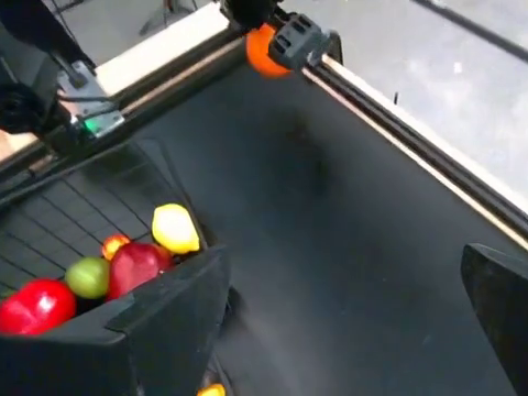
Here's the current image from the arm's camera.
Query: A mislabeled point sits on the red pepper @ (37, 308) although it was supposed to mark the red apple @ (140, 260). Is the mistake an offset to the right or left?
Result: Left
Query: With x increasing toward the image's left edge, which of the red apple or the red pepper @ (37, 308) has the smaller x?
Result: The red apple
